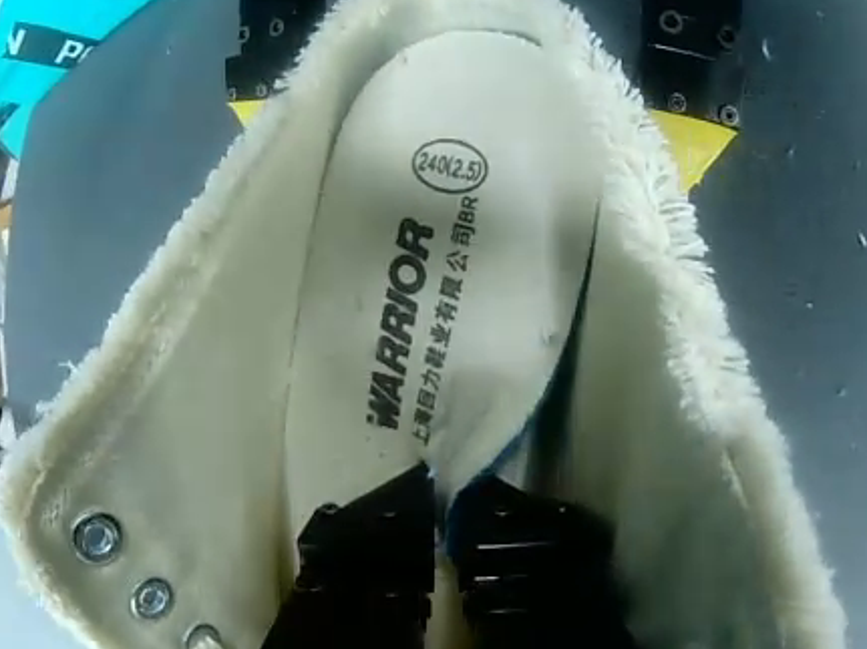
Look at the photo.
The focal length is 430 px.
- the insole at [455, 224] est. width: 6.0 centimetres
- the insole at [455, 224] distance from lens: 8.8 centimetres
